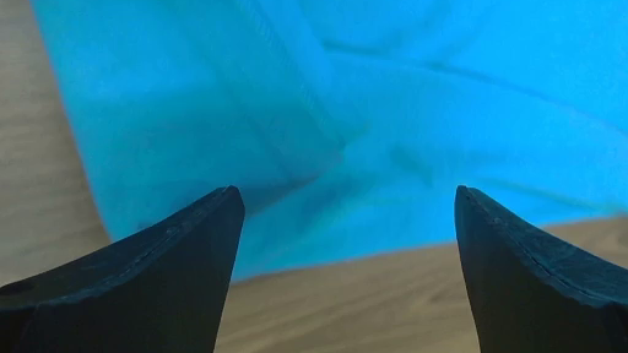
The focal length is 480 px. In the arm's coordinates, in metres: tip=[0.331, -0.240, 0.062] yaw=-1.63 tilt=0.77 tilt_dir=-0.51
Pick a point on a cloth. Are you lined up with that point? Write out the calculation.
Cloth: at (340, 31)
Spot straight below the gripper: (312, 168)
Offset right in the image ≈ 0.013 m
Offset up in the image ≈ 0.052 m
Image right, in the arm's axes = (cos(yaw), sin(yaw)) = (cos(-1.63), sin(-1.63)) = (-0.059, -0.998)
Image up, in the arm's axes = (-sin(yaw), cos(yaw)) = (0.998, -0.059)
Move = offset right · image right + offset up · image up = 0.013 · (-0.059, -0.998) + 0.052 · (0.998, -0.059) = (0.051, -0.016) m
Goal = tip + move = (0.331, -0.240) + (0.051, -0.016) = (0.382, -0.256) m
Length of the move = √(0.051² + (-0.016)²) = 0.053 m
Lined up (within 0.02 m)? 0.053 ≥ 0.02, so no
